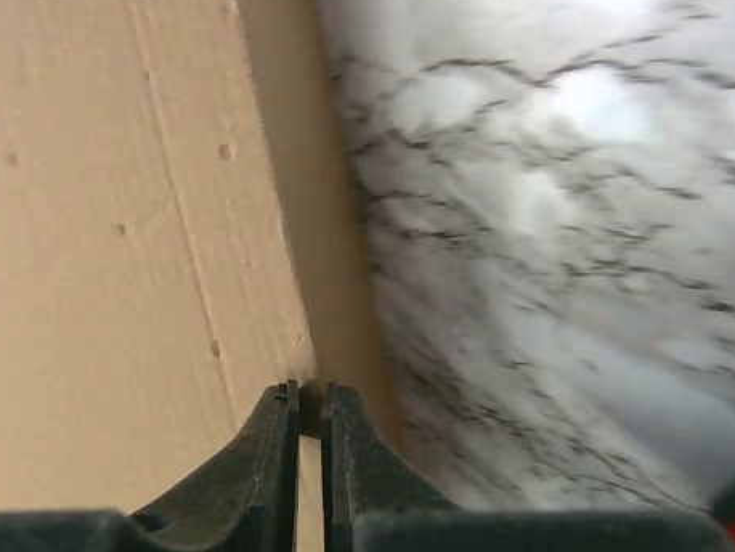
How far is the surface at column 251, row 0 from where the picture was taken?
15.3 centimetres
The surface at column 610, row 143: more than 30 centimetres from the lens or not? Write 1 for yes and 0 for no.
0
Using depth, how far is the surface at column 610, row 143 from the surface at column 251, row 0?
9.0 centimetres
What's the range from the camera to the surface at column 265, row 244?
14.6 centimetres
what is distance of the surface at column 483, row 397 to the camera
17.3 centimetres
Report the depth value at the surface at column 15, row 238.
19.3 centimetres
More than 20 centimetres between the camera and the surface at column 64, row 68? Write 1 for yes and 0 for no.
0
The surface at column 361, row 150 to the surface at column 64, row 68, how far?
8.4 centimetres
